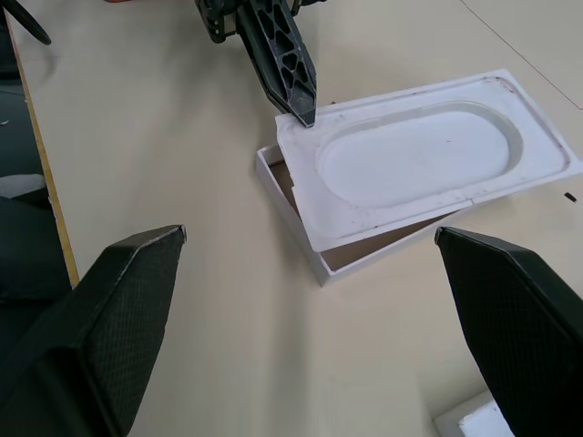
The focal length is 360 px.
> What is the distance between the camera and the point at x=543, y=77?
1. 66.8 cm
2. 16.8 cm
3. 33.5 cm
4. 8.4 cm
3
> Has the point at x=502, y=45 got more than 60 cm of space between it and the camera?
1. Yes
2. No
2
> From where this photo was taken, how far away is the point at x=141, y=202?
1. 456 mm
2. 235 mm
2
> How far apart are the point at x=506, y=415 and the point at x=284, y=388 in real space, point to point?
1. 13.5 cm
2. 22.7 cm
1
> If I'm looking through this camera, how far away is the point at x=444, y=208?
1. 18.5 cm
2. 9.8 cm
1
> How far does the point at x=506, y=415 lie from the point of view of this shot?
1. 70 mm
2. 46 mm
1
